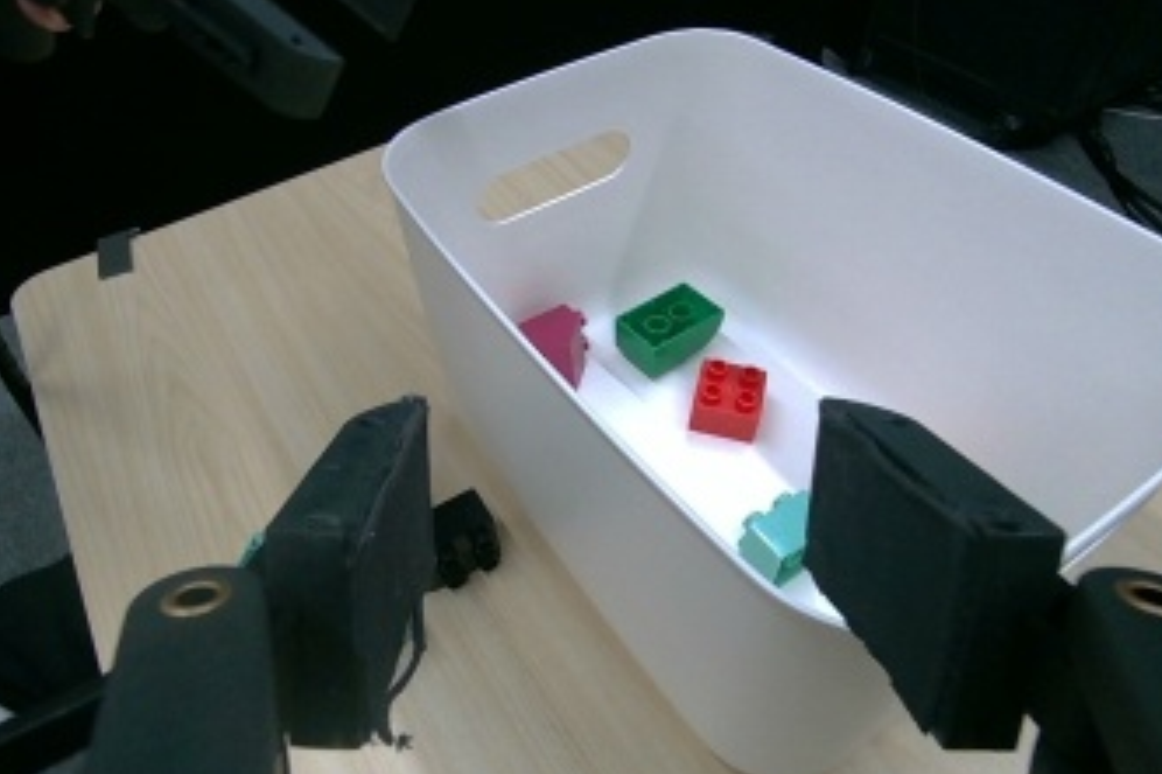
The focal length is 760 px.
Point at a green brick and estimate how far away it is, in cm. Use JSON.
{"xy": [666, 327], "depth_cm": 38.9}
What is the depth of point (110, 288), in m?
0.48
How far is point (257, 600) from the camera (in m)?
0.07
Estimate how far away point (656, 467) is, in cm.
36.1
